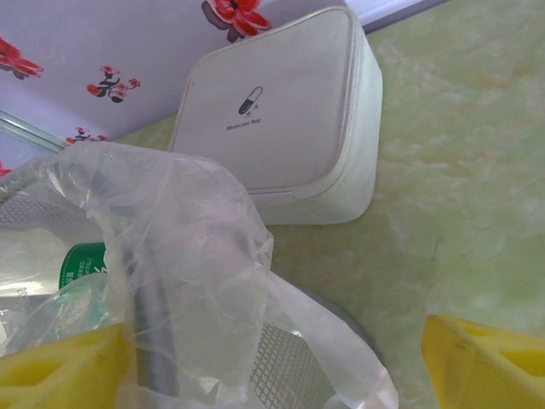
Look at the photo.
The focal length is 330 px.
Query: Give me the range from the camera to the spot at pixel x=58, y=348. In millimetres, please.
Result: 75
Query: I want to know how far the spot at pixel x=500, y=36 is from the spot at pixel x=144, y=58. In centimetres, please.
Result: 50.3
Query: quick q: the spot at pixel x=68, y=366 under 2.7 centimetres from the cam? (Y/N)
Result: N
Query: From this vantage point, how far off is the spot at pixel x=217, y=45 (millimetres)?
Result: 514
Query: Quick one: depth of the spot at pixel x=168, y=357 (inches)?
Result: 3.0
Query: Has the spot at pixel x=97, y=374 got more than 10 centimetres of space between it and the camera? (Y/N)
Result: N
